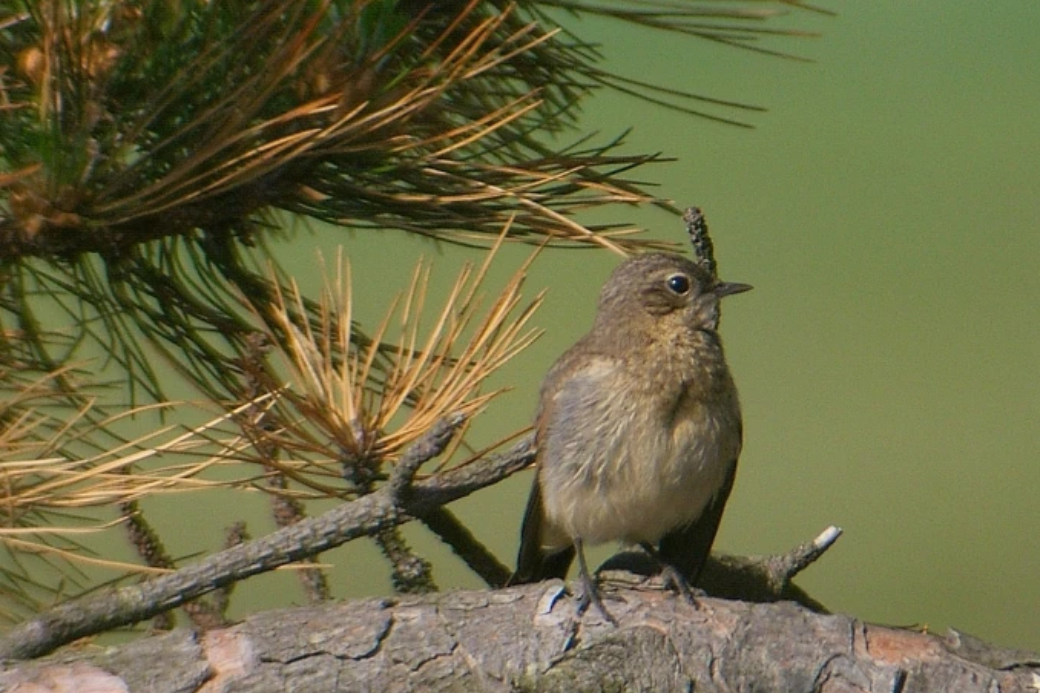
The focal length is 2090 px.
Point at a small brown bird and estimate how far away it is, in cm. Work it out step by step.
Pixel: (637, 428)
Edge pixels: (588, 603), (683, 259)
Apparent size = sqrt((683 - 588)^2 + (603 - 259)^2) = 357 px
True size ≈ 9.8 cm
Depth = focal length * true size / apparent size = 2090 * 9.8 / 357 = 57.4 cm
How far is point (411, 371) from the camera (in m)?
0.495
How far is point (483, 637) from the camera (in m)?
0.455
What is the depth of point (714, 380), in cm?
57.8
